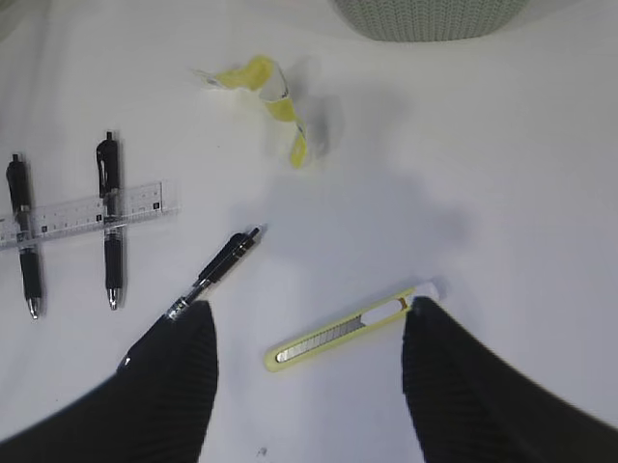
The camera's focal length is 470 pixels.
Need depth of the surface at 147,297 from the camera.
36.6 centimeters.
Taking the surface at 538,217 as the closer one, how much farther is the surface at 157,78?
9.9 centimeters.
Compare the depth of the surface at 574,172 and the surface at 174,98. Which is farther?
The surface at 174,98.
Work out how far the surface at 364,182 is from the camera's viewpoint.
34.5 centimeters.
